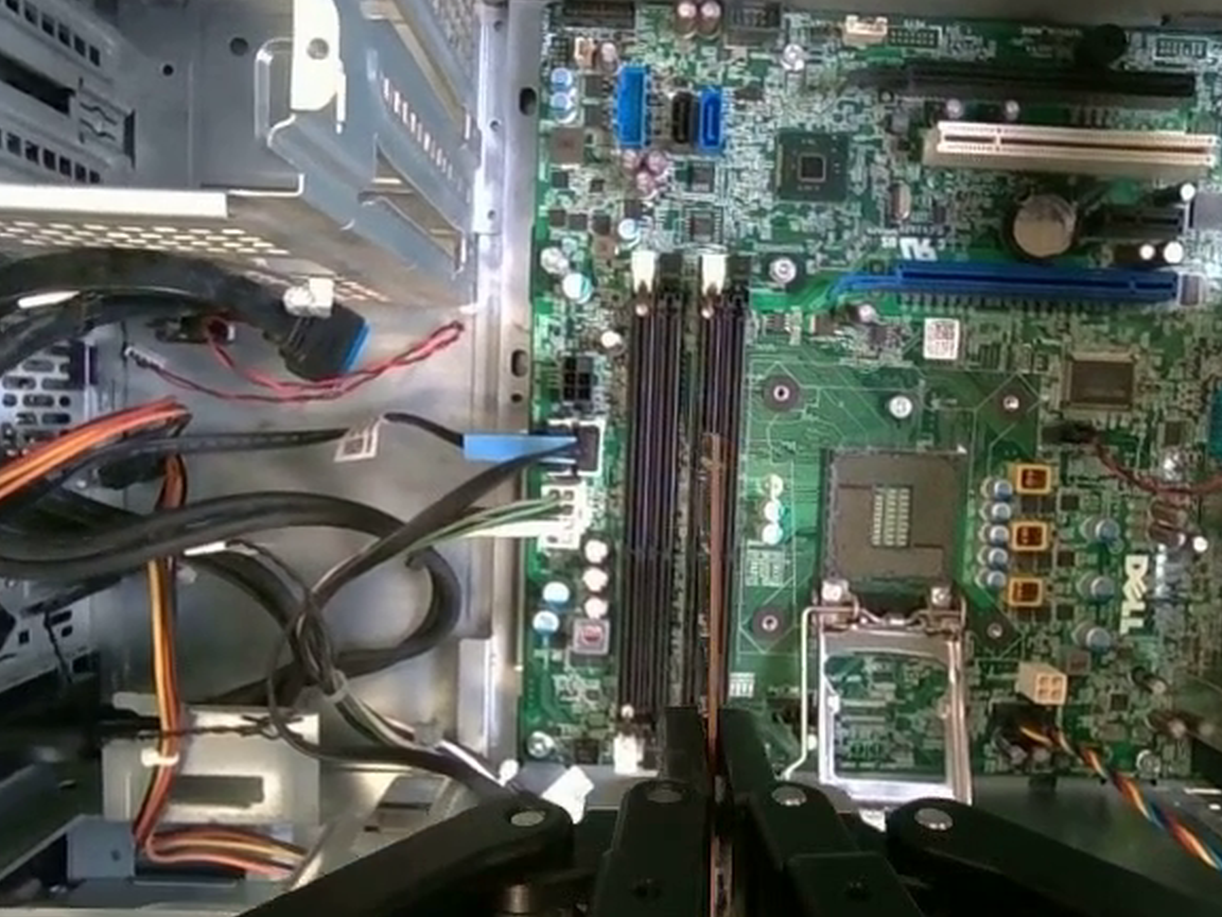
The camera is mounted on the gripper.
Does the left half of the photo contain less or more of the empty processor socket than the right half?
less
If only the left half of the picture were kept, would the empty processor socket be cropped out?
yes
